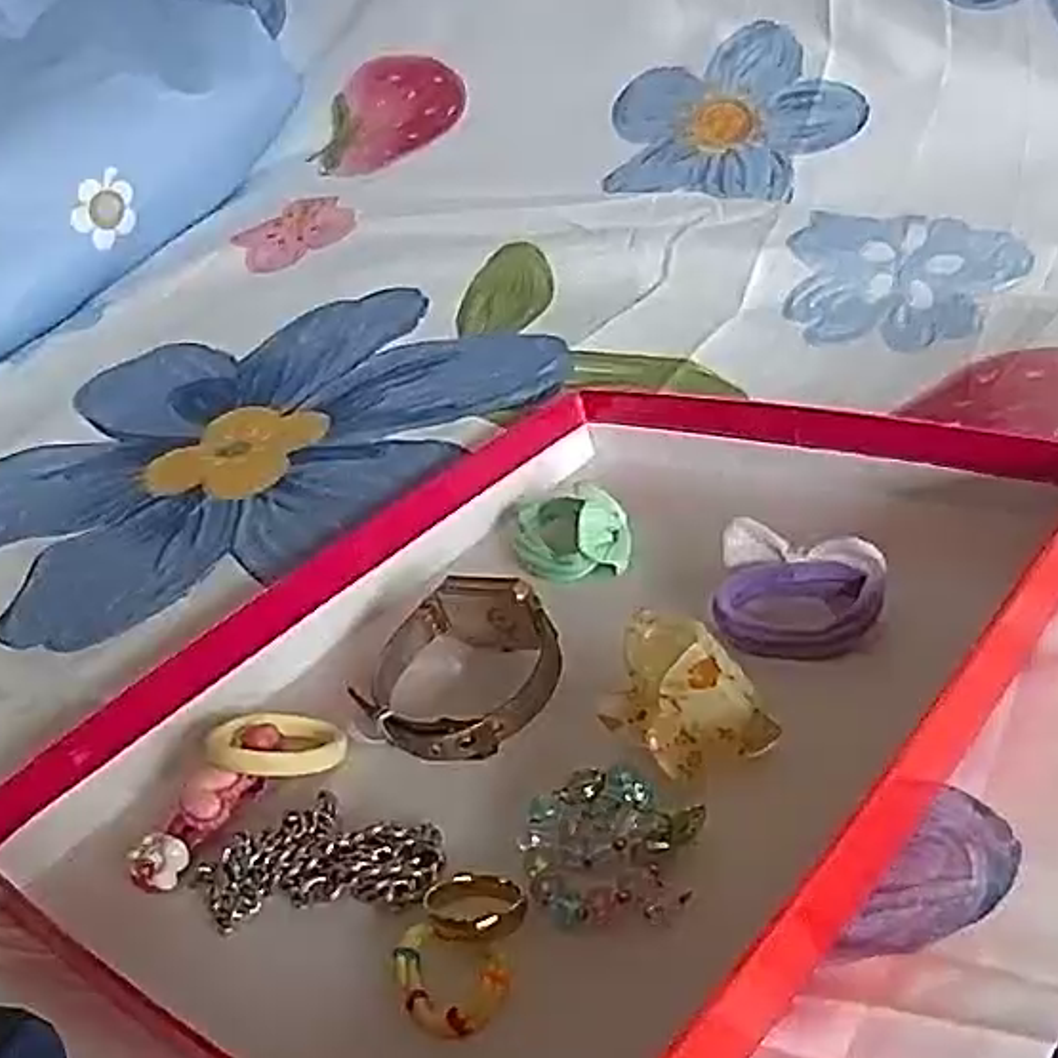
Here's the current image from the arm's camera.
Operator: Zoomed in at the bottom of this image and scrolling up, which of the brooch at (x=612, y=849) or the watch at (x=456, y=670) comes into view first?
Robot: the brooch
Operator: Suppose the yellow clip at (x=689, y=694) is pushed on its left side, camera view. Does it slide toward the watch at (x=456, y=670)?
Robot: no
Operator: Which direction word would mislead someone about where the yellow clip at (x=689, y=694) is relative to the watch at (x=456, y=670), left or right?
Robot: left
